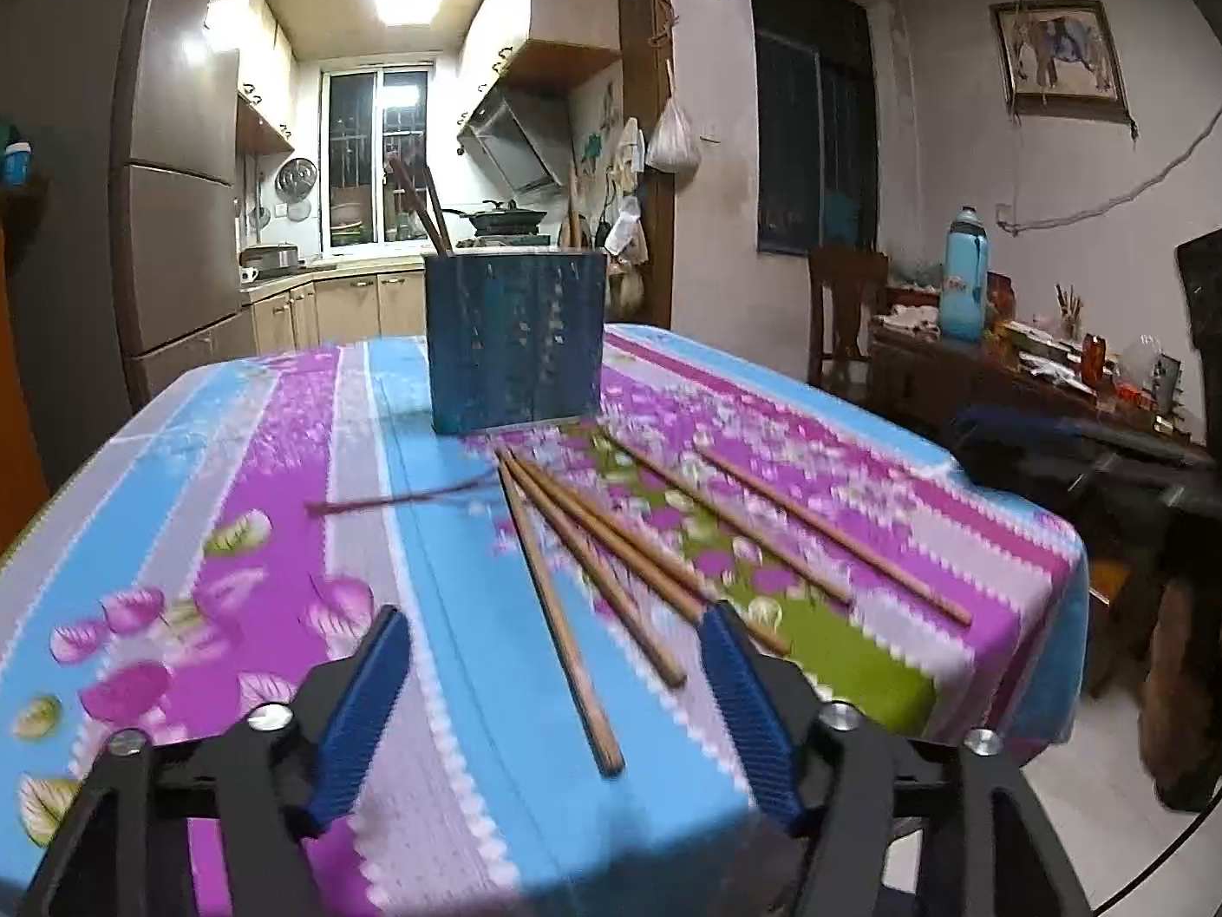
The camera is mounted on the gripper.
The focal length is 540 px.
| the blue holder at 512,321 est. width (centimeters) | 13.6 |
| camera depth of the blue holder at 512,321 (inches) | 15.0 |
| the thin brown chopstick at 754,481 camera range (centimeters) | 32.7 |
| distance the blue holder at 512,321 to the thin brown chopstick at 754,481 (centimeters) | 20.4 |
